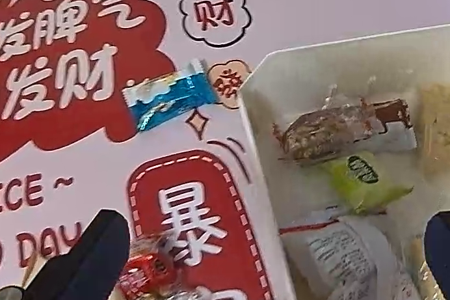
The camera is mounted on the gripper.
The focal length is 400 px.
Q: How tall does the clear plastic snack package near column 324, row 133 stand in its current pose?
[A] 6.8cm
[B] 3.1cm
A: B
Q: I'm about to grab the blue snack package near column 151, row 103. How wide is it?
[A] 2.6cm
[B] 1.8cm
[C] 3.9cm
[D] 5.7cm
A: C
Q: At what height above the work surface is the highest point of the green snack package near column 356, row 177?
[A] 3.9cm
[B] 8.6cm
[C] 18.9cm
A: A
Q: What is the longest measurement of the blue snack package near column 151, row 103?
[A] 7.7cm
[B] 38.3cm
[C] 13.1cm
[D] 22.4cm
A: A
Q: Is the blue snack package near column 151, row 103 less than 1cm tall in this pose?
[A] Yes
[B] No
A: B
